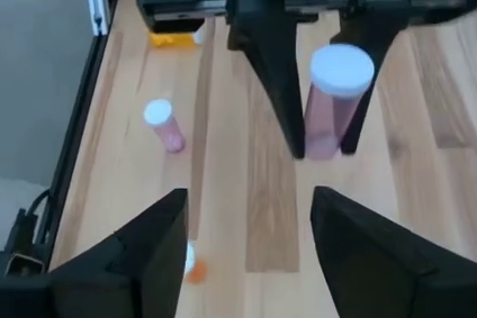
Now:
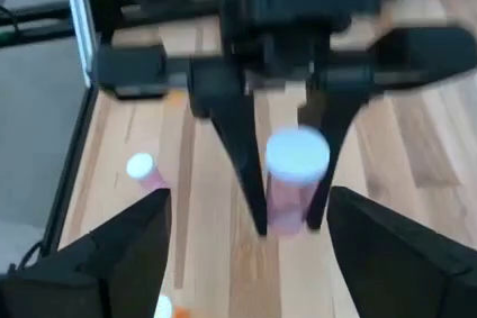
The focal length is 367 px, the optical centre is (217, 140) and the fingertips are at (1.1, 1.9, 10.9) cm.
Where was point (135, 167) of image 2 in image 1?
[153, 113]
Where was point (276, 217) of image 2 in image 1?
[313, 140]
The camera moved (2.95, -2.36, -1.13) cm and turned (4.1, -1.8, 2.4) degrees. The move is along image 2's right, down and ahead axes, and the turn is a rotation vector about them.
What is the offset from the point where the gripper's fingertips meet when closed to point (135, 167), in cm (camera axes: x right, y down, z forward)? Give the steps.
In image 1: (153, 113)
Lens distortion: small
Corrected for the turn = (153, 113) rotated by (-4.1, 1.8, -2.4) degrees = (164, 142)
Parallax in x = 164 − 135 = 29 px
Pixels from centre = 164 − 217 = -53 px
Depth = (focal length × move right − pixels from centre × move ahead) / parallax = (367 × 2.95 − (-53) × (-1.13)) / 29 = (1082.65 − 59.89) / 29 = 1022.76 / 29 = 35.3 cm
Right of the camera = (x − centre x) × depth / focal length = (135 − 217) × 35.3 / 367 = -7.9 cm
Down from the camera = (y − centre y) × depth / focal length = (167 − 140) × 35.3 / 367 = 2.6 cm
Offset = (right, down, depth) − fingertips = (-7.9, 2.6, 35.3) − (1.1, 1.9, 10.9) = (-9.0, 0.7, 24.4) cm
Between the fingers? no
